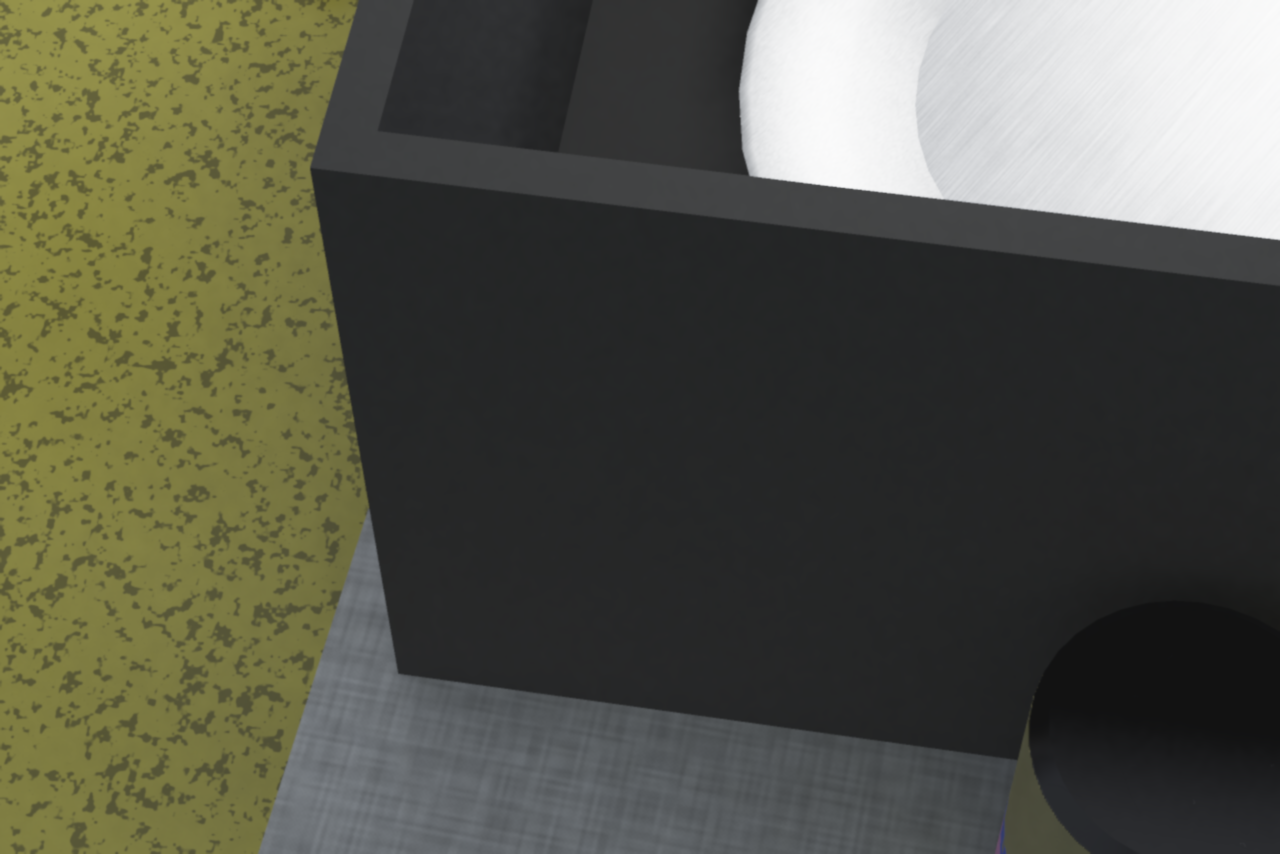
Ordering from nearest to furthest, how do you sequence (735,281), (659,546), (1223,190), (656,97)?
(735,281) → (659,546) → (1223,190) → (656,97)

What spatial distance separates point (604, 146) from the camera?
83.5cm

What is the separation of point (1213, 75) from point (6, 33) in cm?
38.8

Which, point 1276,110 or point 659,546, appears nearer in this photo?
point 659,546

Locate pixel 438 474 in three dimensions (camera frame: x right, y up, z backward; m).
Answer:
(-0.049, -0.011, -0.645)

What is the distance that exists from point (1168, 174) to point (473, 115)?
0.195 meters

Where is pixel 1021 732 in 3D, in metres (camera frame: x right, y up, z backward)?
(0.101, -0.081, -0.706)

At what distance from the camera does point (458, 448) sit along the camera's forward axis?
2.079 feet

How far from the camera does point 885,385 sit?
58.4 cm

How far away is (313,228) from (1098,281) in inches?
13.47

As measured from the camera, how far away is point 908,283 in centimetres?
55.2

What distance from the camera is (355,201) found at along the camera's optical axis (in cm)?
55.9

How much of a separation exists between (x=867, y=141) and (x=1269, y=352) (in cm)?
21.8

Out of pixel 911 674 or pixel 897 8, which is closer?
pixel 911 674

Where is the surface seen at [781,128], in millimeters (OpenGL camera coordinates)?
(40, 84, -750)

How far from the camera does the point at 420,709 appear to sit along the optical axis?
729 millimetres

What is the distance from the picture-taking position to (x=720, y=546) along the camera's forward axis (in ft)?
2.138

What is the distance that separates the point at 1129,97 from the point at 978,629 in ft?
0.558

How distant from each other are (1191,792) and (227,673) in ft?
0.908

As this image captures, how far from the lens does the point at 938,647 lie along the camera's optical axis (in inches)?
26.60

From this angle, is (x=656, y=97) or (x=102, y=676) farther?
(x=656, y=97)

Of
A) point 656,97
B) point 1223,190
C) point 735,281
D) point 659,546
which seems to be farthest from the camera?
point 656,97

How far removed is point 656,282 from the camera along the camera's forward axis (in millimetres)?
566
